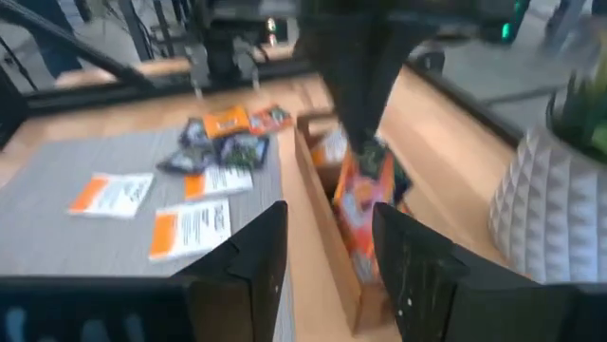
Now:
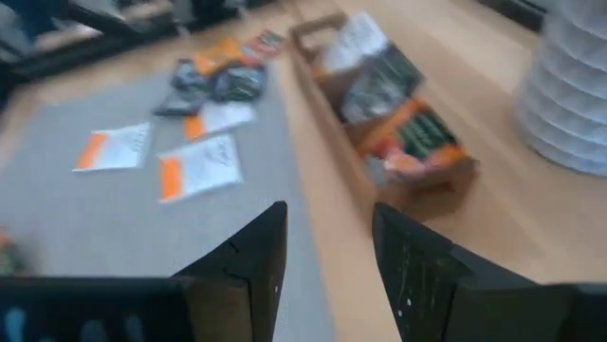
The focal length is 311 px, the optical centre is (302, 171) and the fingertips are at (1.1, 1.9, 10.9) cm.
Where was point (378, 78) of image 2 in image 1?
[373, 177]
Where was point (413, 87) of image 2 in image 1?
[403, 193]
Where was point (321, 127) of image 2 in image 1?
[314, 212]
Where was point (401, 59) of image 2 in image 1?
[395, 164]
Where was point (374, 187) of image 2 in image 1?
[359, 285]
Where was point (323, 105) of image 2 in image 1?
[319, 191]
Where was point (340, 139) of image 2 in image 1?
[331, 230]
